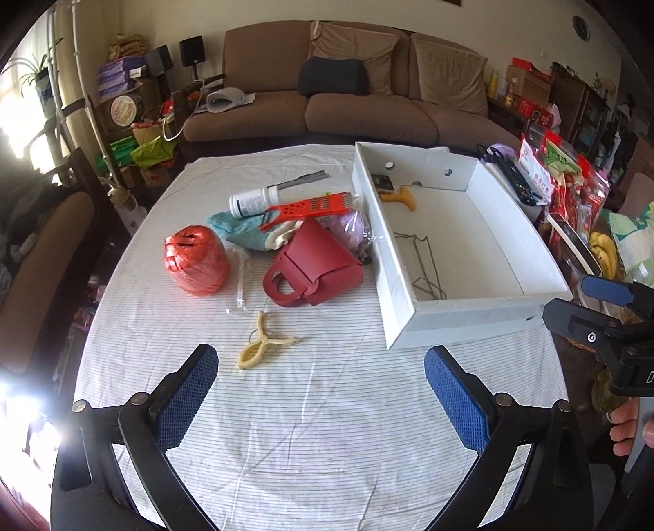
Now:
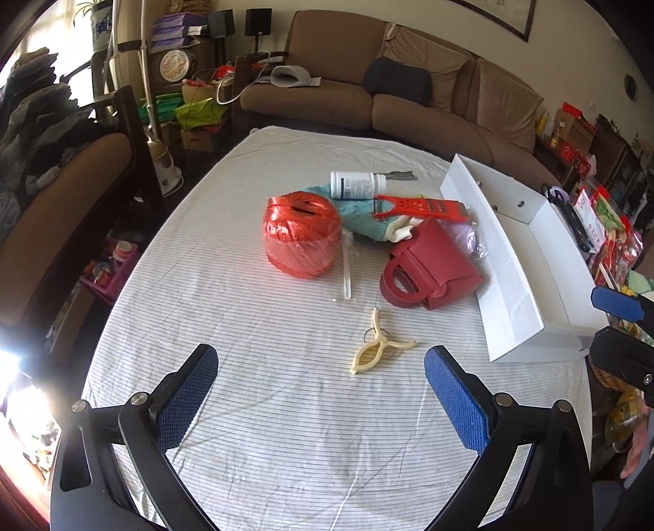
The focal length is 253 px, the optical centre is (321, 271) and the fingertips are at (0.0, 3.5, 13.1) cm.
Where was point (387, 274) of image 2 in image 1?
[267, 279]
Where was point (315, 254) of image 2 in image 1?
[200, 276]
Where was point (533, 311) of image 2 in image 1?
[404, 294]
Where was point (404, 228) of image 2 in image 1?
[283, 234]
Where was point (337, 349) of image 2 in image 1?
[229, 350]
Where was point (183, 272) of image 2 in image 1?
[127, 306]
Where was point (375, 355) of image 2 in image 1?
[256, 352]
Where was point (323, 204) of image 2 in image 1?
[202, 233]
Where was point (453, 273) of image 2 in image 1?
[326, 267]
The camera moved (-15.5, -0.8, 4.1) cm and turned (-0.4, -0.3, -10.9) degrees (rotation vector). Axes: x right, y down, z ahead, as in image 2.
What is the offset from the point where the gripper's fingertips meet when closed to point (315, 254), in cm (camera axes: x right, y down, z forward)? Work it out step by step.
Same point in image 1: (200, 276)
Lens distortion: too large to triangulate
Estimated depth ≈ 27.2 cm
Right of the camera = (x − centre x) × depth ÷ focal length = (315 − 321) × 27.2 ÷ 253 = -0.6 cm
Down from the camera = (y − centre y) × depth ÷ focal length = (254 − 271) × 27.2 ÷ 253 = -1.8 cm
Offset = (right, down, depth) − fingertips = (-0.6, -1.8, 27.2) − (0.0, 3.5, 13.1) = (-0.6, -5.3, 14.1) cm
Between the fingers? no
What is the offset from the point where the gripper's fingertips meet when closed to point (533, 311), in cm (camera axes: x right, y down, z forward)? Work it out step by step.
Same point in image 1: (404, 294)
Lens distortion: too large to triangulate
Estimated depth ≈ 20.4 cm
Right of the camera ≈ 23.5 cm
Down from the camera ≈ 4.4 cm
Offset = (right, down, depth) − fingertips = (23.5, 4.4, 20.4) − (0.0, 3.5, 13.1) = (23.5, 0.9, 7.3) cm
Between the fingers? no
